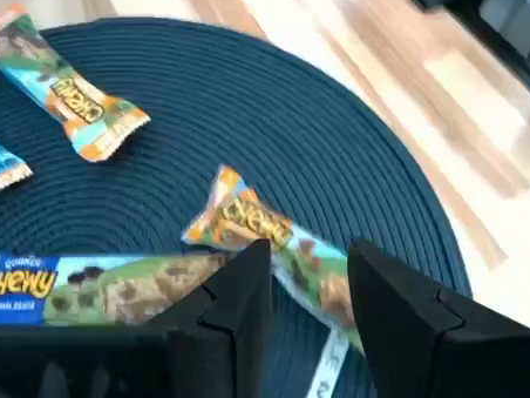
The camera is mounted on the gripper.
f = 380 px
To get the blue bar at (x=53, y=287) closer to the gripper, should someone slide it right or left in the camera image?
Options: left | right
right
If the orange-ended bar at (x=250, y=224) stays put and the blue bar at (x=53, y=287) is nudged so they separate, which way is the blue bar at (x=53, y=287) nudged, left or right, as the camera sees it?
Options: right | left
left
